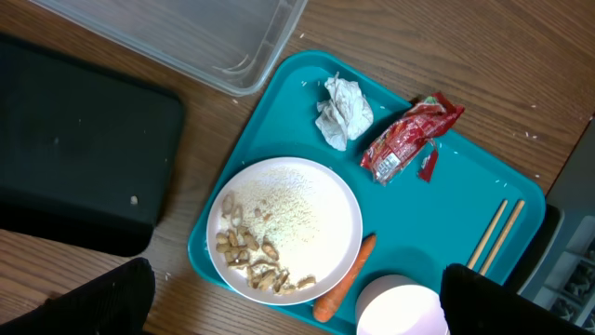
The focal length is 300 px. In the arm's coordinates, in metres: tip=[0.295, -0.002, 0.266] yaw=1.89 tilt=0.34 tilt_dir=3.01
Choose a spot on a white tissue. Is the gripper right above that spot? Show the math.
White tissue: pixel (346, 119)
Spot straight below the gripper: (263, 163)
Offset right in the image ≈ 0.088 m
Offset up in the image ≈ 0.050 m
Image right, in the arm's axes = (cos(yaw), sin(yaw)) = (cos(1.89), sin(1.89)) = (-0.314, 0.949)
Image up, in the arm's axes = (-sin(yaw), cos(yaw)) = (-0.949, -0.314)
Move = offset right · image right + offset up · image up = 0.088 · (-0.314, 0.949) + 0.050 · (-0.949, -0.314) = (-0.075, 0.068) m
Goal = tip + move = (0.295, -0.002) + (-0.075, 0.068) = (0.220, 0.066) m
Length of the move = √((-0.075)² + 0.068²) = 0.101 m
Lined up (within 0.02 m)? 0.101 ≥ 0.02, so no
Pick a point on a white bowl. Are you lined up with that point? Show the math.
White bowl: pixel (333, 192)
Spot straight below the gripper: (263, 163)
Offset right in the image ≈ 0.084 m
Offset up in the image ≈ -0.037 m
Image right, in the arm's axes = (cos(yaw), sin(yaw)) = (cos(1.89), sin(1.89)) = (-0.314, 0.949)
Image up, in the arm's axes = (-sin(yaw), cos(yaw)) = (-0.949, -0.314)
Move = offset right · image right + offset up · image up = 0.084 · (-0.314, 0.949) + (-0.037) · (-0.949, -0.314) = (0.009, 0.091) m
Goal = tip + move = (0.295, -0.002) + (0.009, 0.091) = (0.304, 0.089) m
Length of the move = √(0.009² + 0.091²) = 0.091 m
Lined up (within 0.02 m)? 0.091 ≥ 0.02, so no
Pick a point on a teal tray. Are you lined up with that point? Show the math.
Teal tray: pixel (426, 218)
Spot straight below the gripper: (263, 163)
Offset right in the image ≈ 0.216 m
Offset up in the image ≈ -0.078 m
Image right, in the arm's axes = (cos(yaw), sin(yaw)) = (cos(1.89), sin(1.89)) = (-0.314, 0.949)
Image up, in the arm's axes = (-sin(yaw), cos(yaw)) = (-0.949, -0.314)
Move = offset right · image right + offset up · image up = 0.216 · (-0.314, 0.949) + (-0.078) · (-0.949, -0.314) = (0.006, 0.229) m
Goal = tip + move = (0.295, -0.002) + (0.006, 0.229) = (0.301, 0.227) m
Length of the move = √(0.006² + 0.229²) = 0.229 m
Lined up (within 0.02 m)? 0.229 ≥ 0.02, so no
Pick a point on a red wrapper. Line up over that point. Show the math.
Red wrapper: pixel (429, 120)
Spot straight below the gripper: (263, 163)
Offset right in the image ≈ 0.192 m
Offset up in the image ≈ 0.050 m
Image right, in the arm's axes = (cos(yaw), sin(yaw)) = (cos(1.89), sin(1.89)) = (-0.314, 0.949)
Image up, in the arm's axes = (-sin(yaw), cos(yaw)) = (-0.949, -0.314)
Move = offset right · image right + offset up · image up = 0.192 · (-0.314, 0.949) + 0.050 · (-0.949, -0.314) = (-0.108, 0.167) m
Goal = tip + move = (0.295, -0.002) + (-0.108, 0.167) = (0.187, 0.165) m
Length of the move = √((-0.108)² + 0.167²) = 0.199 m
Already lined up (within 0.02 m)? 0.199 ≥ 0.02, so no
